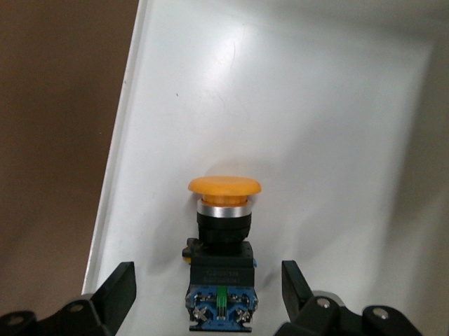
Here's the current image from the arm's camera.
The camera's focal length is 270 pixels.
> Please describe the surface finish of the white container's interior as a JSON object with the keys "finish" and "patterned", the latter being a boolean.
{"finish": "smooth and slightly glossy", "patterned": false}
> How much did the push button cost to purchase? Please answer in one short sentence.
The photo does not show what the push button cost, so its price cannot be determined.
> Which way is the spot near (316, 104), left or right of the gripper jaws?
Right
> depth of the spot near (316, 104)
7 inches
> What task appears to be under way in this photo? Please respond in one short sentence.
A gripper appears to be approaching a push button in a white container, possibly to pick it up or press it.
